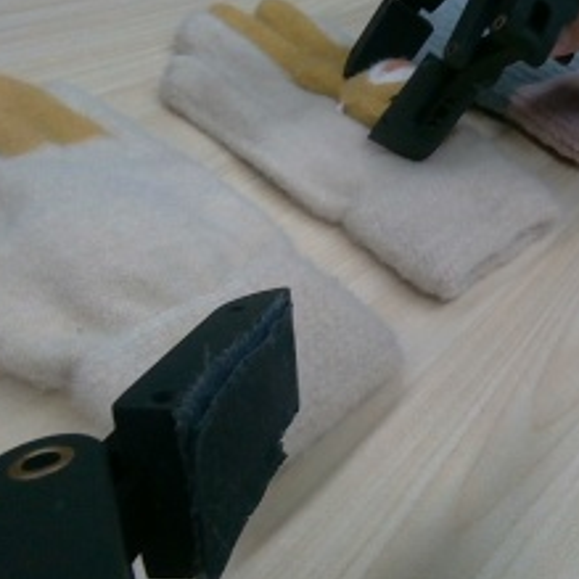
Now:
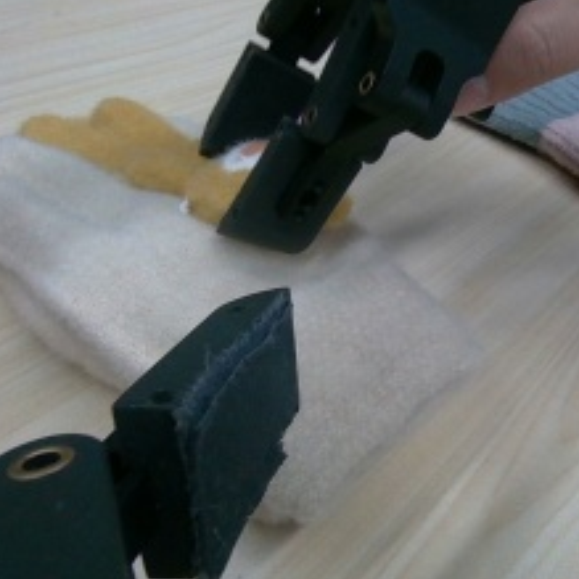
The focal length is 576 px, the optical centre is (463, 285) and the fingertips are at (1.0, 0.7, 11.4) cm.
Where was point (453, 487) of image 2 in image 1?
[419, 481]
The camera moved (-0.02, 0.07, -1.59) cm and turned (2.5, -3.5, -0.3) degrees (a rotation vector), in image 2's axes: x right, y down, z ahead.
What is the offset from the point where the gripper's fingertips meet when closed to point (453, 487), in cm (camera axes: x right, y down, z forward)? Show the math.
Same point in image 1: (419, 481)
Lens distortion: small
Without the rotation = (419, 481) rotated by (-2.5, 3.5, 0.3) degrees = (453, 509)
Parallax in y = 509 − 487 = 22 px
Pixels from centre = 509 − 285 = 224 px
Depth = (focal length × move down − pixels from centre × move ahead) / parallax = (576 × 0.07 − 224 × (-1.59)) / 22 = (40.32 − (-356.16)) / 22 = 396.48 / 22 = 18.0 cm
Right of the camera = (x − centre x) × depth / focal length = (453 − 463) × 18.0 / 576 = -0.3 cm
Down from the camera = (y − centre y) × depth / focal length = (487 − 285) × 18.0 / 576 = 6.3 cm
From the fingertips = (right, down, depth) − fingertips = (-0.3, 6.3, 18.0) − (1.0, 0.7, 11.4) = (-1.3, 5.6, 6.6) cm
Between the fingers? no
